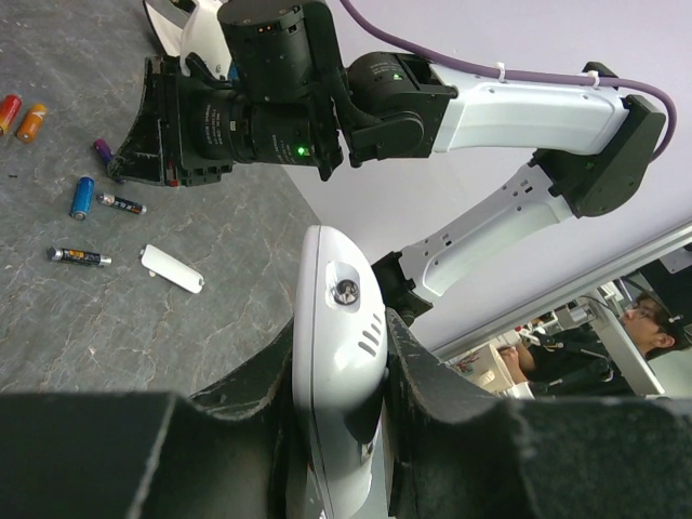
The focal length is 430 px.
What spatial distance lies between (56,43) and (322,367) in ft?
1.67

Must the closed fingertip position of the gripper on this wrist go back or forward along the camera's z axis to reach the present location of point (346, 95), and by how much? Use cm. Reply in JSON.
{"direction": "forward", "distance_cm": 14.7}

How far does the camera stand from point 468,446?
3.6 cm

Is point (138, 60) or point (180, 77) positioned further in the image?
point (138, 60)

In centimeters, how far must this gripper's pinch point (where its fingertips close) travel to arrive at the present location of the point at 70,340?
22.7

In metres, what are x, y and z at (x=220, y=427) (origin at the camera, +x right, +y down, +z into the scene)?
(-0.013, 0.017, 0.042)

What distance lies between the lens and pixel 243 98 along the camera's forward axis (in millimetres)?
315

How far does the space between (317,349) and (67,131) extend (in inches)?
15.97

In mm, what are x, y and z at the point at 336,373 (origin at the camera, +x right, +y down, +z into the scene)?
(-3, 21, 77)

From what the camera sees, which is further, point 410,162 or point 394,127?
point 410,162

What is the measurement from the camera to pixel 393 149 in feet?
1.04

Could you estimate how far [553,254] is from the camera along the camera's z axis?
0.81 metres

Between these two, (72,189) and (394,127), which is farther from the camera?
(72,189)

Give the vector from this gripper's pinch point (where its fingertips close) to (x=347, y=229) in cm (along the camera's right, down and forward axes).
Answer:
(-0.8, -8.1, 70.4)

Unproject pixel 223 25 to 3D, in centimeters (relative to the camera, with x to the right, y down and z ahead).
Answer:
(-7.9, -14.3, 25.6)

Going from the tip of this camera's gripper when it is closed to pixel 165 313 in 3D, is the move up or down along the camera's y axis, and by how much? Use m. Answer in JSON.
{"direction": "down", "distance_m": 0.025}

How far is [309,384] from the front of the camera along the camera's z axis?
8.7 centimetres

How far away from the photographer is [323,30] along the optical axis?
26.9cm

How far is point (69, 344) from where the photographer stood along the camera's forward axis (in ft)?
0.90

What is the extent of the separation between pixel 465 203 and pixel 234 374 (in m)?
0.77

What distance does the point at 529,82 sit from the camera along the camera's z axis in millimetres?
356

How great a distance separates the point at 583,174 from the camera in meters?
0.42

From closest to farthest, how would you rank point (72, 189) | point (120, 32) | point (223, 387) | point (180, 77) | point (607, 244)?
point (223, 387) → point (180, 77) → point (72, 189) → point (120, 32) → point (607, 244)

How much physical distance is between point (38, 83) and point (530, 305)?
0.82 meters

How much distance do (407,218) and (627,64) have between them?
44.6 centimetres

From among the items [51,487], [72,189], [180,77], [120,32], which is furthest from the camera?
[120,32]

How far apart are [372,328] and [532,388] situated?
5.166 ft
